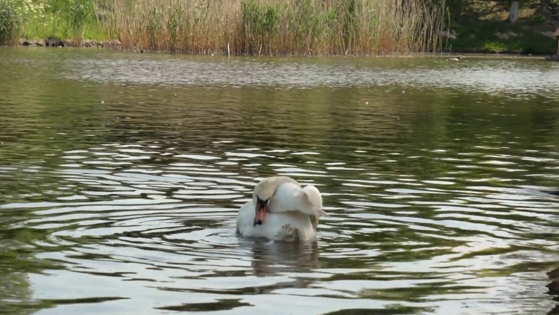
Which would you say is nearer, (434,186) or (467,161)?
(434,186)

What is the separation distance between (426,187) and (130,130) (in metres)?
6.55

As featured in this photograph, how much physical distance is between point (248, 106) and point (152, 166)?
9.52 meters

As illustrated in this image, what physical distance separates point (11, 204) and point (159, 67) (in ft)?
80.1

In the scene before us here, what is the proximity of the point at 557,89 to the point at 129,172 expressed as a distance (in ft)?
73.1

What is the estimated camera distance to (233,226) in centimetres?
874

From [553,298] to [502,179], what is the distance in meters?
5.72

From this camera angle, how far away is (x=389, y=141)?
16000 millimetres

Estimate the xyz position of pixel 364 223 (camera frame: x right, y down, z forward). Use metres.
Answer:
(0.73, 0.57, 9.05)

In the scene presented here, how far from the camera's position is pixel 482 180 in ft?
39.5

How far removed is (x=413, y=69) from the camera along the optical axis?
37.4 meters

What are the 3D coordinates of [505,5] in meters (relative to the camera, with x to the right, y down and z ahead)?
(15.11, -10.12, 70.00)

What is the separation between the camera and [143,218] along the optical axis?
894 cm

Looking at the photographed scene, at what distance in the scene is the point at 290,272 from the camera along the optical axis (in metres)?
7.20

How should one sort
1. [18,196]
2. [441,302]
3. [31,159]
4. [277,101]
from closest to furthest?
[441,302]
[18,196]
[31,159]
[277,101]

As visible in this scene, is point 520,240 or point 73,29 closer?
point 520,240

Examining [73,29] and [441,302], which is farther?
[73,29]

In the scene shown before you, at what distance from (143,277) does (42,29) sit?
46.2m

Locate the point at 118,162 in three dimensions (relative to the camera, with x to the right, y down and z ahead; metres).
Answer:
(-1.95, 0.06, 12.67)

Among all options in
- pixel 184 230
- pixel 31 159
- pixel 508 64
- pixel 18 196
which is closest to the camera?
pixel 184 230

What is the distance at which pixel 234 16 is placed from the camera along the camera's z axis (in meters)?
41.1

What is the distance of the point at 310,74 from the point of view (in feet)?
107

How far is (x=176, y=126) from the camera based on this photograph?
683 inches
